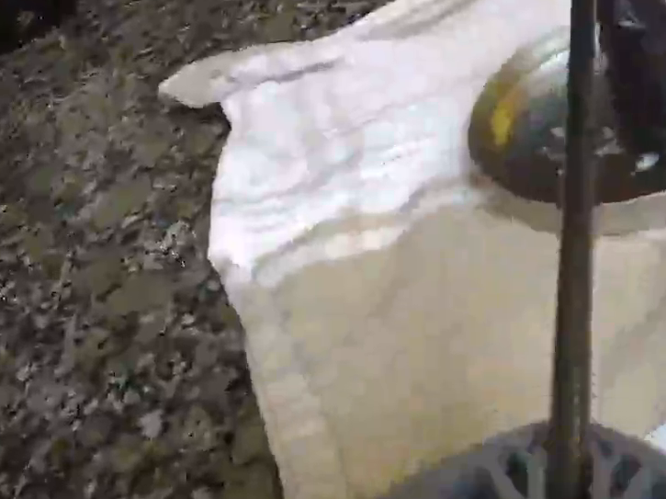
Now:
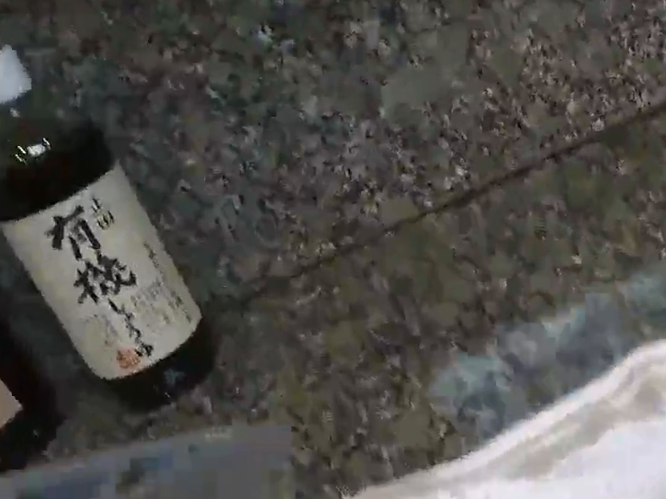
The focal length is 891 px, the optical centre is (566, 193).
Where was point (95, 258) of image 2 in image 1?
out of view
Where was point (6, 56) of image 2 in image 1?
out of view
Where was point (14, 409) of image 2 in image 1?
out of view
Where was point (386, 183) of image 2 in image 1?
out of view
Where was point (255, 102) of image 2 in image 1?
out of view
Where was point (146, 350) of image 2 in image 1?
out of view
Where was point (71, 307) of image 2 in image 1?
out of view
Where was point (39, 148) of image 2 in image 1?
out of view
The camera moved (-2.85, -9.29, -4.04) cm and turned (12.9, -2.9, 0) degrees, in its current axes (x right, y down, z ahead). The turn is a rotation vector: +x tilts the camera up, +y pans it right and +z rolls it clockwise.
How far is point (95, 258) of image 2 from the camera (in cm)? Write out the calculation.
Same point in image 1: out of view, so can't triangulate
Depth ≈ 44.1 cm
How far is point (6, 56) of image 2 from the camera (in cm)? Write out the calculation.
Same point in image 1: out of view, so can't triangulate
Depth ≈ 41.7 cm
